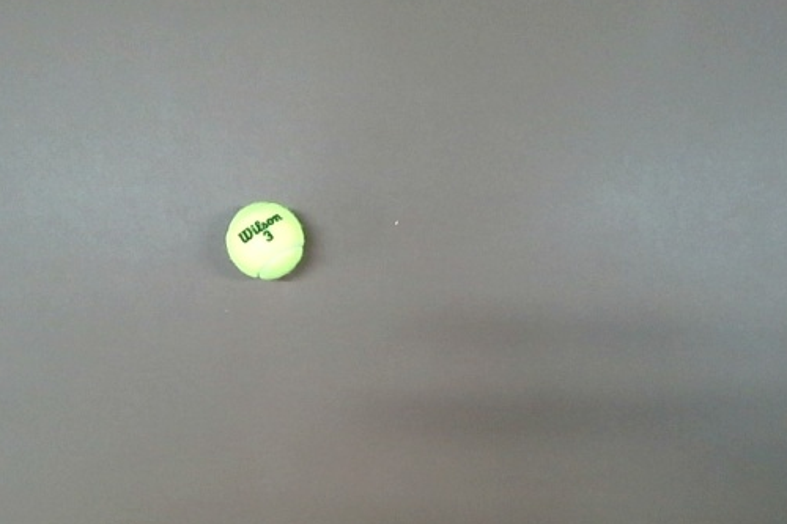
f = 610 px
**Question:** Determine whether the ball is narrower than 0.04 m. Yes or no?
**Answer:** no

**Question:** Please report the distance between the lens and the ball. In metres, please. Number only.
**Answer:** 0.527

